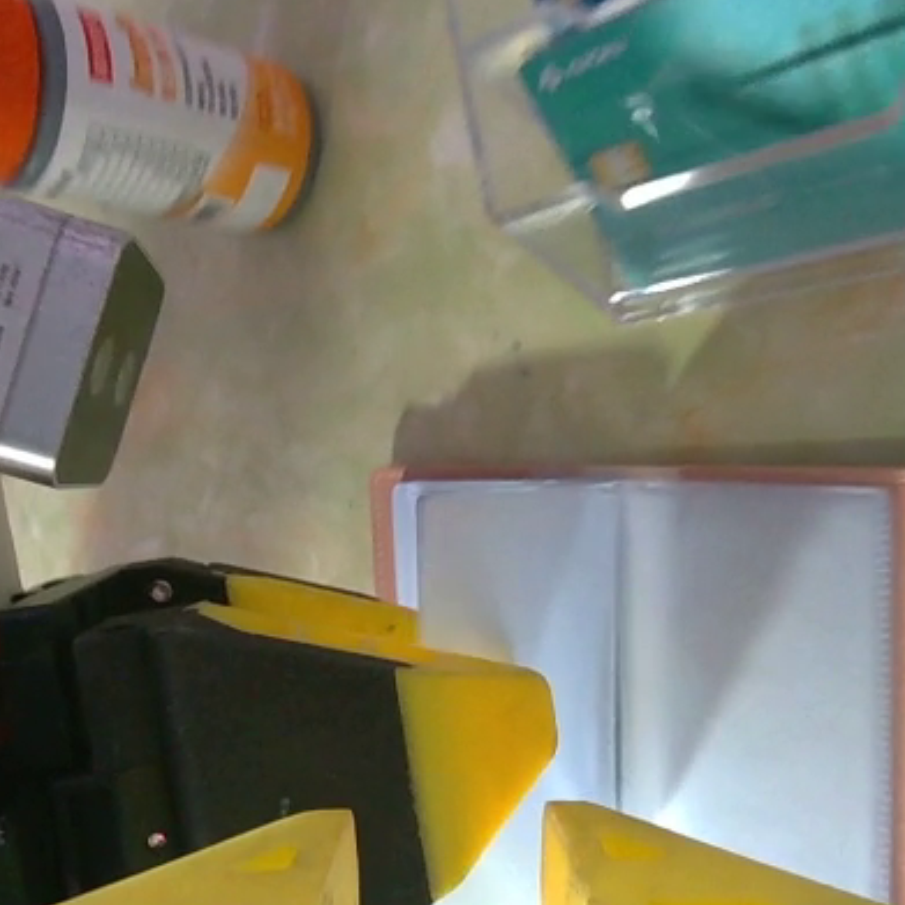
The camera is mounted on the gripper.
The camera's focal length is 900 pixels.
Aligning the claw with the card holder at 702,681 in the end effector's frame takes 6 centimetres right and 5 centimetres down.
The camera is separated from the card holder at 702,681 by 19 centimetres.
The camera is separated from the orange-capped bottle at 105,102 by 23 centimetres.
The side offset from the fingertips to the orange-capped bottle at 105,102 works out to 9 centimetres left.
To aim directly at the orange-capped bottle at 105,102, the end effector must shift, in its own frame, up.
